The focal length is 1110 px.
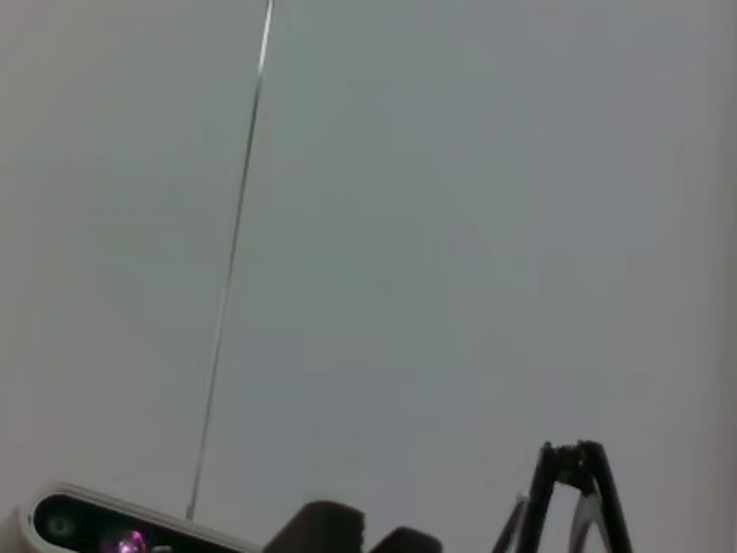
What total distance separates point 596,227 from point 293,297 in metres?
0.190

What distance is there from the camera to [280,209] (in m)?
0.595

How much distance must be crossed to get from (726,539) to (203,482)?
0.303m

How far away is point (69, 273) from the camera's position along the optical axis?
0.551 meters

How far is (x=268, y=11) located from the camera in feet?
2.012

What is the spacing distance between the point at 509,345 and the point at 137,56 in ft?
0.842

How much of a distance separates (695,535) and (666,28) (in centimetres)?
30.2

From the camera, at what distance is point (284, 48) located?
0.612 metres

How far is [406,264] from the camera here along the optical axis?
613mm

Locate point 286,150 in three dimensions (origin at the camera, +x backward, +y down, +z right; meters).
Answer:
(-0.601, -0.069, -0.044)

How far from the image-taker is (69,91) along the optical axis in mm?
567

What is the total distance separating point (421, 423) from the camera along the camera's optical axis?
60.0cm

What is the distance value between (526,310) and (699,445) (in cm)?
12.9

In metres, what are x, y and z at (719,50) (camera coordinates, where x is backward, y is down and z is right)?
(-0.704, -0.141, 0.217)

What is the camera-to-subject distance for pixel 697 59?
0.697 meters

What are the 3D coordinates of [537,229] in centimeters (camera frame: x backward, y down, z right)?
(-64.5, -2.7, 9.7)

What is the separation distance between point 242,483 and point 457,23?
0.291 metres

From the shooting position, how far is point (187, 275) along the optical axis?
572 mm
